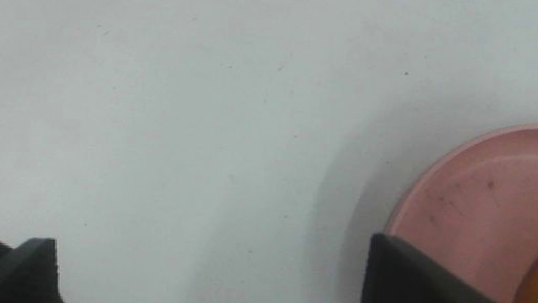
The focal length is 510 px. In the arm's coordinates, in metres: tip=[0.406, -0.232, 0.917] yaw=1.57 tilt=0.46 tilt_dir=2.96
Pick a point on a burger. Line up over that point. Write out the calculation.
Burger: pixel (532, 297)
Spot straight below the gripper: (177, 223)
Gap right in the image ≈ 0.186 m
Gap up in the image ≈ -0.037 m
Image right, in the arm's axes = (cos(yaw), sin(yaw)) = (cos(1.57), sin(1.57)) = (0.001, 1.000)
Image up, in the arm's axes = (-sin(yaw), cos(yaw)) = (-1.000, 0.001)
Move = gap right × image right + gap up × image up = 0.186 × (0.001, 1.000) + (-0.037) × (-1.000, 0.001) = (0.037, 0.186) m
Target = tip + move = (0.406, -0.232) + (0.037, 0.186) = (0.443, -0.046) m
Distance to move = √(0.037² + 0.186²) = 0.190 m
Lined up before moving (within 0.02 m)? 0.190 ≥ 0.02, so no
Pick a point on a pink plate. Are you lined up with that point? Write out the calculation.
Pink plate: pixel (470, 212)
Spot straight below the gripper: (177, 223)
Gap right in the image ≈ 0.167 m
Gap up in the image ≈ 0.007 m
Image right, in the arm's axes = (cos(yaw), sin(yaw)) = (cos(1.57), sin(1.57)) = (0.001, 1.000)
Image up, in the arm's axes = (-sin(yaw), cos(yaw)) = (-1.000, 0.001)
Move = gap right × image right + gap up × image up = 0.167 × (0.001, 1.000) + 0.007 × (-1.000, 0.001) = (-0.007, 0.167) m
Target = tip + move = (0.406, -0.232) + (-0.007, 0.167) = (0.399, -0.065) m
Distance to move = √((-0.007)² + 0.167²) = 0.167 m
Lined up (within 0.02 m)? 0.167 ≥ 0.02, so no
